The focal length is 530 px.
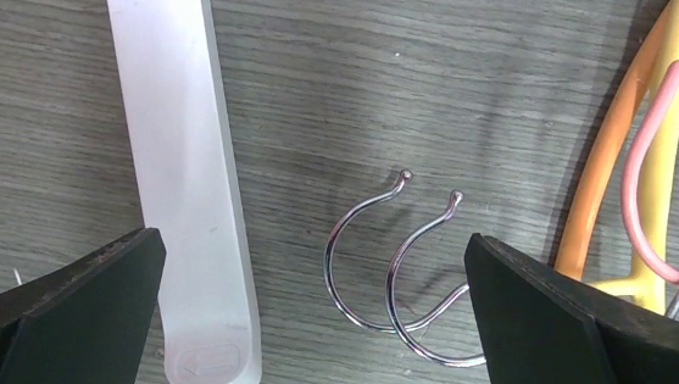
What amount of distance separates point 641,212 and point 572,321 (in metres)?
0.097

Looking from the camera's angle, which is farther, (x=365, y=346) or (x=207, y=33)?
(x=365, y=346)

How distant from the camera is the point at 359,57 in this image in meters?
0.182

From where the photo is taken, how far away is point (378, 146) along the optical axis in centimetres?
18.5

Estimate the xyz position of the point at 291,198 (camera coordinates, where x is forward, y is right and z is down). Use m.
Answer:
(0.186, -0.017, 0.002)

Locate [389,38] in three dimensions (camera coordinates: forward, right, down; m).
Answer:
(0.181, 0.017, -0.053)

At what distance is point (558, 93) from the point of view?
0.184 meters

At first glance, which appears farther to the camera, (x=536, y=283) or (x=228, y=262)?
(x=228, y=262)

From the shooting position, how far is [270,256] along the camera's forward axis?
7.38 inches

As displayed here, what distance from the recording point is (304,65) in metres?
0.181

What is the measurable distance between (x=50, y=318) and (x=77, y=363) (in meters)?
0.015

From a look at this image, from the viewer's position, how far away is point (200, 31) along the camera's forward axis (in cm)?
16.0

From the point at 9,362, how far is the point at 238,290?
0.093m

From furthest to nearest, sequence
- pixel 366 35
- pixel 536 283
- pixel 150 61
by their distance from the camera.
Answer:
pixel 366 35, pixel 150 61, pixel 536 283

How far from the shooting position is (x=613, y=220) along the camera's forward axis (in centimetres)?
18.9

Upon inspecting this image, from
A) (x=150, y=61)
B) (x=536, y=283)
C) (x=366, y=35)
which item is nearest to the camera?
(x=536, y=283)

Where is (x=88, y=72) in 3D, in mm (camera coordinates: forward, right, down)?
(180, -88, -42)

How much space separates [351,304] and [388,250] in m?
0.023

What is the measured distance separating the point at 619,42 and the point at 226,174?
14.1 centimetres

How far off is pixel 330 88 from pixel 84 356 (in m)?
0.116

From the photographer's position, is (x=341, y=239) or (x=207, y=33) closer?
(x=207, y=33)

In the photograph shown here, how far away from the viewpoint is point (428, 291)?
0.190 metres

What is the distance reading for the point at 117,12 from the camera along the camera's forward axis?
158 millimetres
